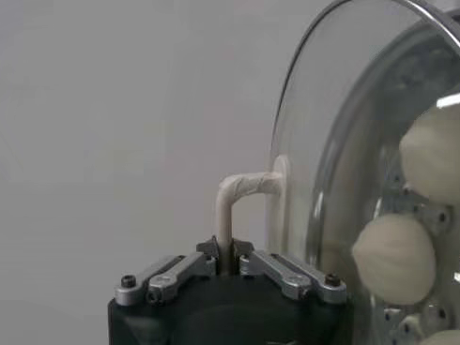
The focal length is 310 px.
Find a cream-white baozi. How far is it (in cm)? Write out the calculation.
Position in the image: (392, 249)
Endpoints: (381, 216), (409, 304)
Apparent size = sqrt((409 - 381)^2 + (304 - 216)^2) = 92 px
True size: about 7.1 cm
Distance = focal length * true size / apparent size = 310 * 7.1 / 92 = 23.9 cm
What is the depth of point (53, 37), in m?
0.535
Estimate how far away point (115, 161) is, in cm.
52.4
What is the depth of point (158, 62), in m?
0.540
